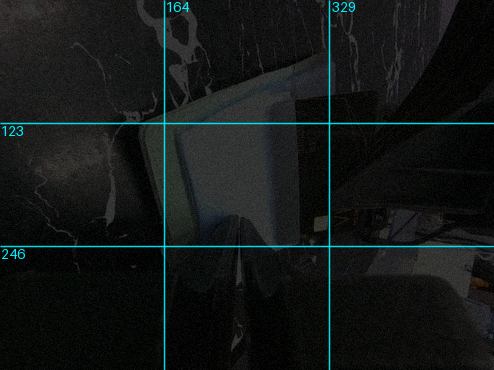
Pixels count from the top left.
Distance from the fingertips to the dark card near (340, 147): 6.4 cm.
